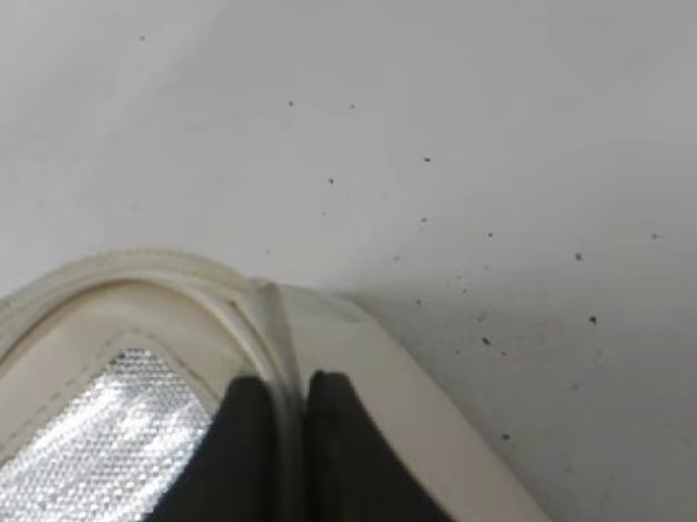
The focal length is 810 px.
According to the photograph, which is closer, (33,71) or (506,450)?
(506,450)

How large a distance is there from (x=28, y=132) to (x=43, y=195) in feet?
0.084

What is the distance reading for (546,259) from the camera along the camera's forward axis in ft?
0.813

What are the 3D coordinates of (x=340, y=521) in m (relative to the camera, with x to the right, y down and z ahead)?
(-0.001, 0.026, 0.079)

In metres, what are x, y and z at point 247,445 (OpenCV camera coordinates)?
(-0.012, 0.021, 0.093)

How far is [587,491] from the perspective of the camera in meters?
0.236

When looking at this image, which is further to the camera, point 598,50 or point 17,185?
point 17,185

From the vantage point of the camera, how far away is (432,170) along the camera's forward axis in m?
0.261

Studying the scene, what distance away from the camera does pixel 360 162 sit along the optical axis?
0.267 m

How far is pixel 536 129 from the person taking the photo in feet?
0.831

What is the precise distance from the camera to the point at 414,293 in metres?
0.257

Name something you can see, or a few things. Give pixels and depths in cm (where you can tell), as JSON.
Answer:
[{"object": "bag", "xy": [17, 346]}, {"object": "speckled counter", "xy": [511, 96], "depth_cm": 25.7}]

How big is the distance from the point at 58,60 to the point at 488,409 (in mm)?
203

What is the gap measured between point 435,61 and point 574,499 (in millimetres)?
141

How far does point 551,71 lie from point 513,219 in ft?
0.155

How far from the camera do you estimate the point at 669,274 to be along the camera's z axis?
238 mm

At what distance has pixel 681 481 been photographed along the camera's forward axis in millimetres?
231
